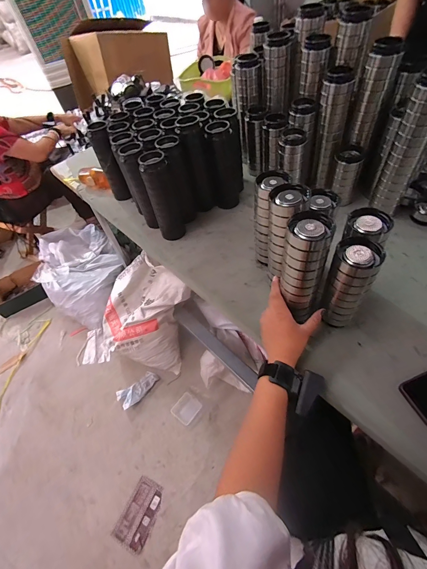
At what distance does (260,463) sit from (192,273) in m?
0.395

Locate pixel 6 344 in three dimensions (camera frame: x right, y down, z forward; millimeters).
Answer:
(-1055, 305, 1433)

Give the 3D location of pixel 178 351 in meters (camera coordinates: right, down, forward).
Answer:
(-0.156, 0.303, 1.270)

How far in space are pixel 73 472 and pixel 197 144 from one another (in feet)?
3.937

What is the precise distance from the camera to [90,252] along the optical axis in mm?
1554

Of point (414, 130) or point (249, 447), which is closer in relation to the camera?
point (249, 447)

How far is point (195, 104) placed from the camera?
72.0 cm

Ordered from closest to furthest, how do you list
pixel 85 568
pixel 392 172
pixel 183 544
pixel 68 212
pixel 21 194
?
pixel 183 544
pixel 392 172
pixel 85 568
pixel 21 194
pixel 68 212

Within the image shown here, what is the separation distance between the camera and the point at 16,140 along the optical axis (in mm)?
1333

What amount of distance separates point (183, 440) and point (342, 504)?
67.5 cm

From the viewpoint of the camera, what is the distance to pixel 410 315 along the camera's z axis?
51.7 cm

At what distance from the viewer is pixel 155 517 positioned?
0.934 metres

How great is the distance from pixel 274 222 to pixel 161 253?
0.335 metres

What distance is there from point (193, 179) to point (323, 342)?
19.19 inches

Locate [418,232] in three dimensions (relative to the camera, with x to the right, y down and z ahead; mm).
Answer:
(466, -118, 638)

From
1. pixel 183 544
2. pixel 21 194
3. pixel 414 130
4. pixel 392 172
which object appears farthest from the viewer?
pixel 21 194

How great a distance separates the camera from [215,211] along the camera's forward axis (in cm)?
78.4

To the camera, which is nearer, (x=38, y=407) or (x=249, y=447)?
(x=249, y=447)

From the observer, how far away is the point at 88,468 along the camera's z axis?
3.440 feet

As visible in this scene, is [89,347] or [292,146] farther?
[89,347]

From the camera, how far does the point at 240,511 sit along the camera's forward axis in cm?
24.5

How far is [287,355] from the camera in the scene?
1.497 feet

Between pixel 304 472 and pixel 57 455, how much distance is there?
39.63 inches
